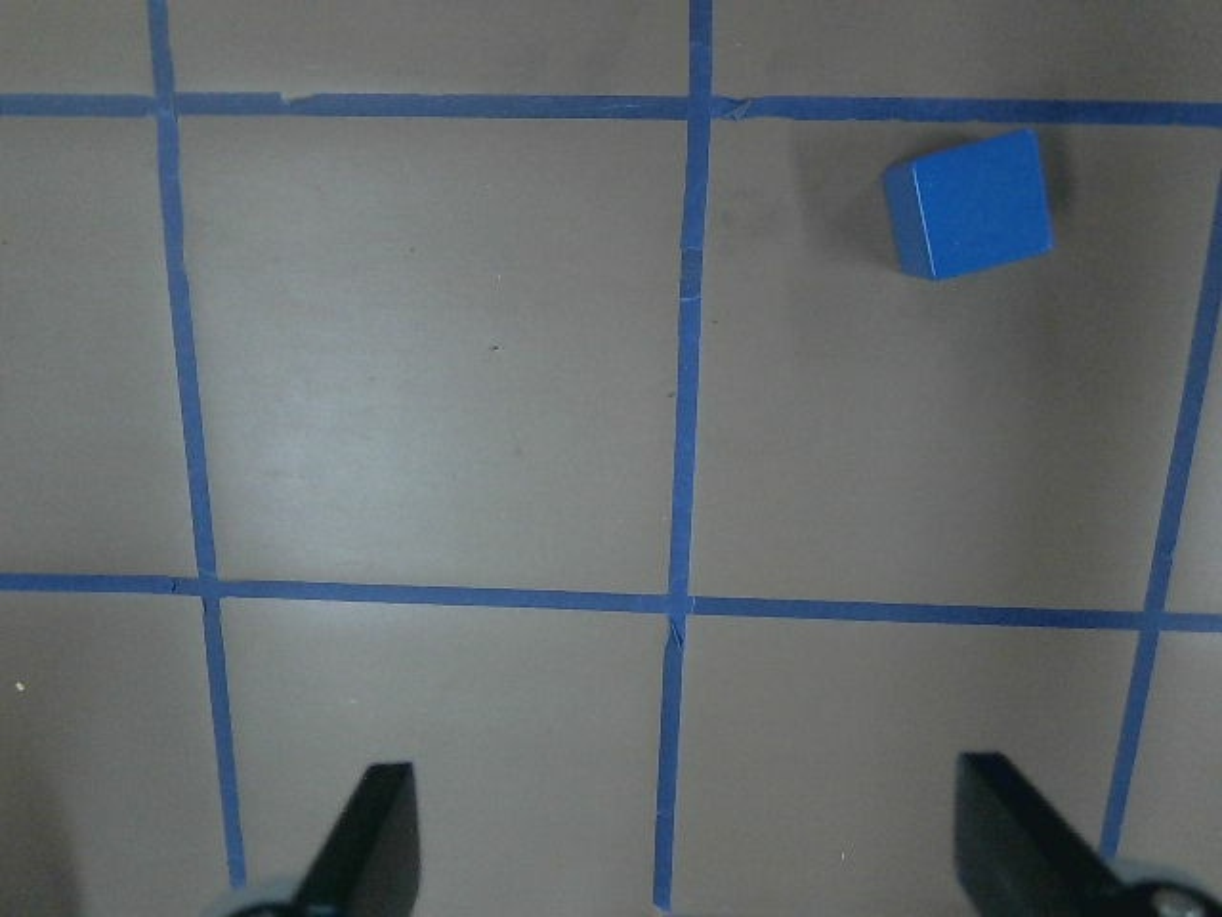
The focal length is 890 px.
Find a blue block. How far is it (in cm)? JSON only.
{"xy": [969, 203], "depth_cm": 35.3}
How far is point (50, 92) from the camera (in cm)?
40.9
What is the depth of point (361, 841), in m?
0.12
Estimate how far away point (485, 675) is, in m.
0.47
